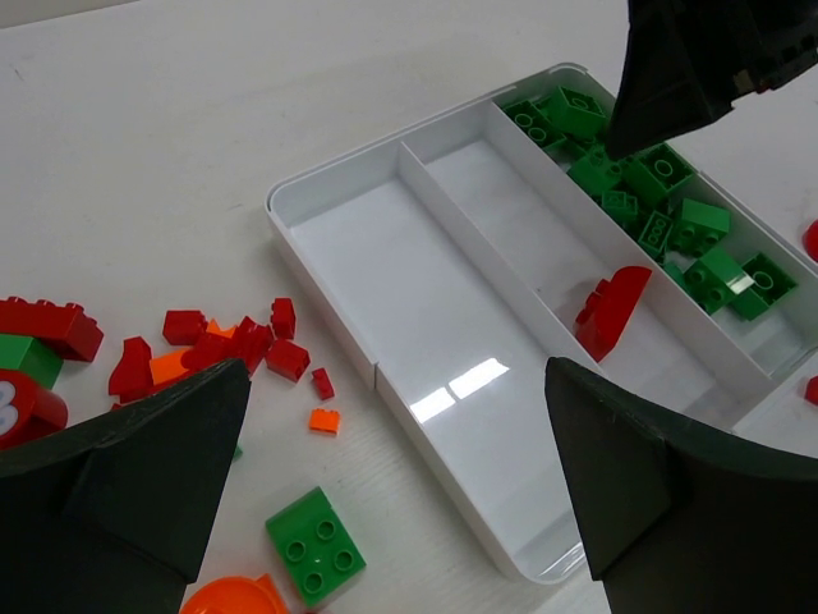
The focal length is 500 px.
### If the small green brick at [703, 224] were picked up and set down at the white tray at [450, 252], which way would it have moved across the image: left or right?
Left.

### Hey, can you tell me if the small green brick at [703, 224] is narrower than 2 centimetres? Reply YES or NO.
NO.

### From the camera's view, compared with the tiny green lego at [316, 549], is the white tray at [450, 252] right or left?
Right.

